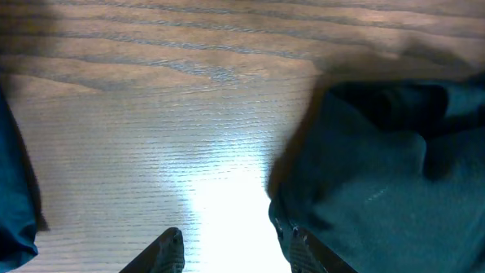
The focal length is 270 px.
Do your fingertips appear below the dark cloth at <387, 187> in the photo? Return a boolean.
True
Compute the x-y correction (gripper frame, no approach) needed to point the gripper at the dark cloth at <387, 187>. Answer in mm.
Right 95 mm and down 23 mm
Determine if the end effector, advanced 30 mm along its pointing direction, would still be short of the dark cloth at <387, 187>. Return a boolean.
True
